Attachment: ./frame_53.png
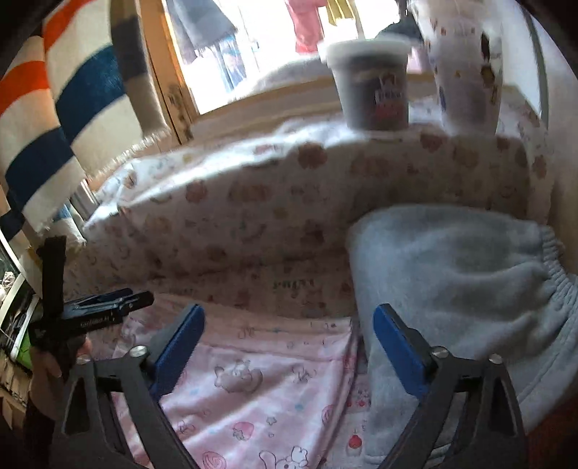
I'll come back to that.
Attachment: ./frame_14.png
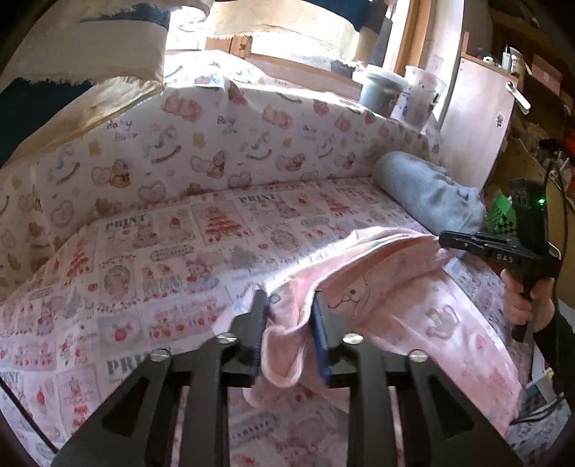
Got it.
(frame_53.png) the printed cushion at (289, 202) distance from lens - 9.5 in.
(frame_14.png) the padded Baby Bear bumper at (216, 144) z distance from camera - 9.5 in.
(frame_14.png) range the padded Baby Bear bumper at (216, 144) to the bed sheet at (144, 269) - 6.5 in.
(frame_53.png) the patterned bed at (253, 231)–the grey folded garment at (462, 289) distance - 8.9 in.
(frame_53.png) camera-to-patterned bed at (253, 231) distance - 10.5 in.
